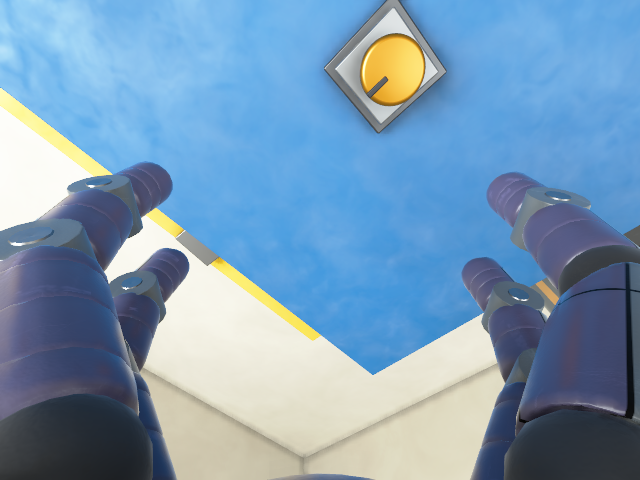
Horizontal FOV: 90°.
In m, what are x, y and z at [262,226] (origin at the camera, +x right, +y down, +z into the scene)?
(-0.069, -0.016, 0.380)

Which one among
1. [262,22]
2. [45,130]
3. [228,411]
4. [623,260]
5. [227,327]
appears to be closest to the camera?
[623,260]

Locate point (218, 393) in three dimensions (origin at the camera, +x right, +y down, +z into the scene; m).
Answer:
(-0.552, 0.834, 1.729)

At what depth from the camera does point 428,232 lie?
379mm

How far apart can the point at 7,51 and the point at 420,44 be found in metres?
0.376

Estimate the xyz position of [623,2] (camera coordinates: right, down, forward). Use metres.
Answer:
(0.255, -0.199, 0.267)

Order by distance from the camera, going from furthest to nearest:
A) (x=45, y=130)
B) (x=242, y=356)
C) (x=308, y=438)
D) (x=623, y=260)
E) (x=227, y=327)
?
(x=308, y=438) → (x=242, y=356) → (x=227, y=327) → (x=45, y=130) → (x=623, y=260)

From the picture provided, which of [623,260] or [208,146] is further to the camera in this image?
[208,146]

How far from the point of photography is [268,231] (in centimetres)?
38.3

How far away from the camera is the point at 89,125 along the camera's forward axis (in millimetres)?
326

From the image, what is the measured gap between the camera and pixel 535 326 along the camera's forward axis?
4.61 inches

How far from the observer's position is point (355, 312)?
443 millimetres

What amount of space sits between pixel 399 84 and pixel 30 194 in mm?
1454

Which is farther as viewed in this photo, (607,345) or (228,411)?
(228,411)

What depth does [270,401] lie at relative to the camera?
175.4 centimetres

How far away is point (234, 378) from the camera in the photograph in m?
1.664

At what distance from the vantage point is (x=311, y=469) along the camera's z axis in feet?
6.363

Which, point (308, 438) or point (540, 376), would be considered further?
point (308, 438)

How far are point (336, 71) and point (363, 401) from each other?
5.890 ft

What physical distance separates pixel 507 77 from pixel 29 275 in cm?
36.5

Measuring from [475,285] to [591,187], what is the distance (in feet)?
1.007

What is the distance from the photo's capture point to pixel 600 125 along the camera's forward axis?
0.315m

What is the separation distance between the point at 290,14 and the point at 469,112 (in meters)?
0.190
